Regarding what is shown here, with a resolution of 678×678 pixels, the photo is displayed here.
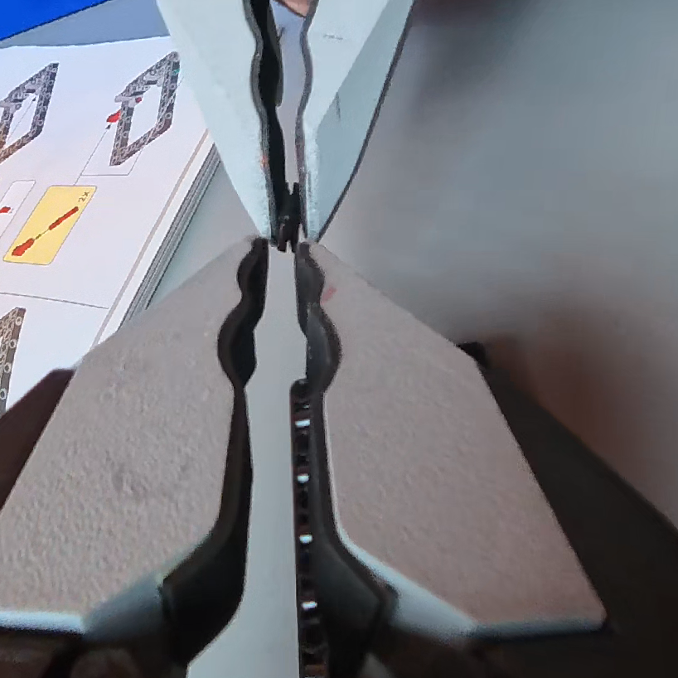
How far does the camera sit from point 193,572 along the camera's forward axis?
69 millimetres

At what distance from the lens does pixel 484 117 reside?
23.1cm

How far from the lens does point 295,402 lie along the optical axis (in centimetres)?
19.4

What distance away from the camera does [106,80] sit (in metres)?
0.316

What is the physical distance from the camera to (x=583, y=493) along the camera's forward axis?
81mm

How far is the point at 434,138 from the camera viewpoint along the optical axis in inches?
9.23
